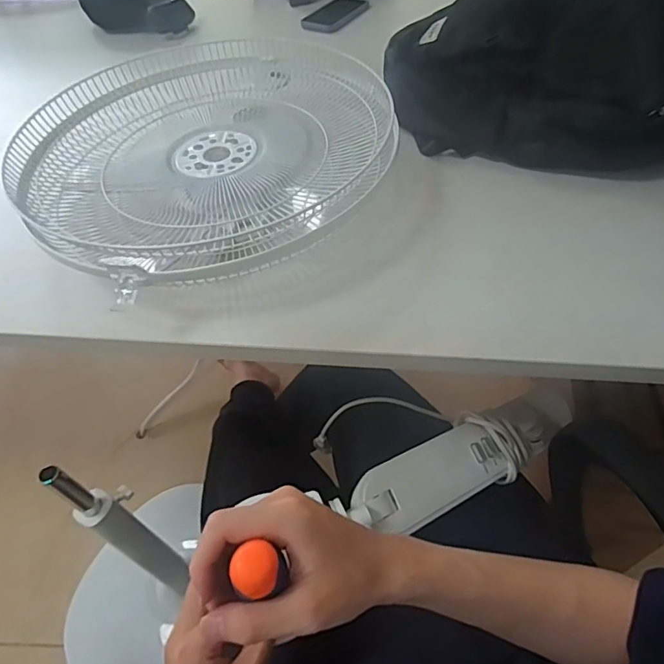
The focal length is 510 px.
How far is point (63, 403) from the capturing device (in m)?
1.452

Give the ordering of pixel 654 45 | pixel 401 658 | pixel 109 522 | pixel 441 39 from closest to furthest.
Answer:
pixel 401 658 → pixel 654 45 → pixel 441 39 → pixel 109 522

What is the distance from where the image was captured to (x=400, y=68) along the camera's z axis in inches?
26.62

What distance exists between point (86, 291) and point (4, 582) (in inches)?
35.36

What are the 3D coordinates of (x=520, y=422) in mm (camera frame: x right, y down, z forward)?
(246, 116, 655)

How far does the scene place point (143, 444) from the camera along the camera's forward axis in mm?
1317

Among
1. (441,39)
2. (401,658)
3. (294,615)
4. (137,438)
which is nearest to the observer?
(294,615)

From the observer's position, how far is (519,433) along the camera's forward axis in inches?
25.31

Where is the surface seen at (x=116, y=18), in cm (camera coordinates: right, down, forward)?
(-43.6, -63.8, 101.3)

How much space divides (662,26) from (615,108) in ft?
0.420

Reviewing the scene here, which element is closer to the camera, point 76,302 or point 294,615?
point 294,615

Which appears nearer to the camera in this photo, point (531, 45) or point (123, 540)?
point (531, 45)

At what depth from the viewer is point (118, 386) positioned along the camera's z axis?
1.415 m

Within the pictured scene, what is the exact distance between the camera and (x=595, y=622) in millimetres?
367

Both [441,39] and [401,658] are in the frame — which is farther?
[441,39]

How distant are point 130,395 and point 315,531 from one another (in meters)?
1.189

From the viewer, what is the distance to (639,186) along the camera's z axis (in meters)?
0.573

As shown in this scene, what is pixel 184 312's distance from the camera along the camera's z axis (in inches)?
21.48

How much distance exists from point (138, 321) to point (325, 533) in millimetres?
323

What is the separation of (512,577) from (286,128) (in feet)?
1.784

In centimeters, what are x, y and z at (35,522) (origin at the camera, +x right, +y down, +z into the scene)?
(-65.2, 41.6, 122.8)

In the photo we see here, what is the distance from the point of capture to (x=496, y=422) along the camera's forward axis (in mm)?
617

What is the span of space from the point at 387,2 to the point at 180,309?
101.3cm
